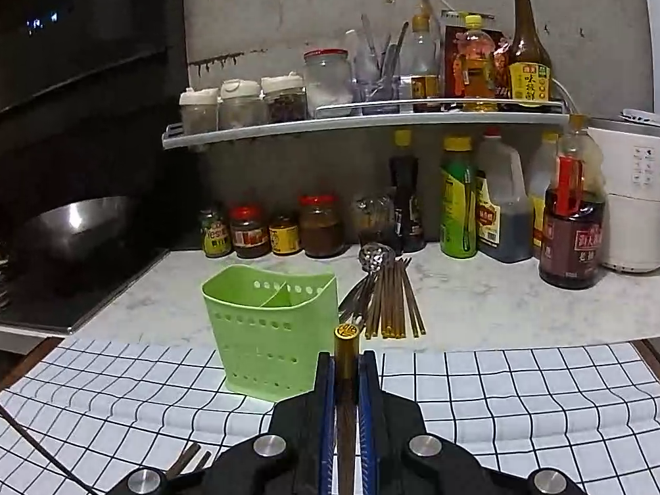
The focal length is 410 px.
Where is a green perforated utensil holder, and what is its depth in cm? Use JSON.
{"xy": [271, 323], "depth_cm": 39.8}
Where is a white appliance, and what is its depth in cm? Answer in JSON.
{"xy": [643, 171], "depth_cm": 55.7}
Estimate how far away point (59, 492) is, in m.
0.292
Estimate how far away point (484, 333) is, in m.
0.543
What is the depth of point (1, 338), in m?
0.625
